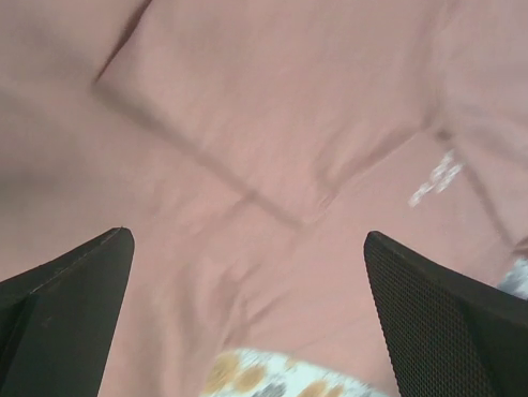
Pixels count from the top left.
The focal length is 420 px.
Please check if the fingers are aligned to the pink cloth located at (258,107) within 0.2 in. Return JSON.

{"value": false}

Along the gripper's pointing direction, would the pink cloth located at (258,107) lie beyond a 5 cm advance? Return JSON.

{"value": true}

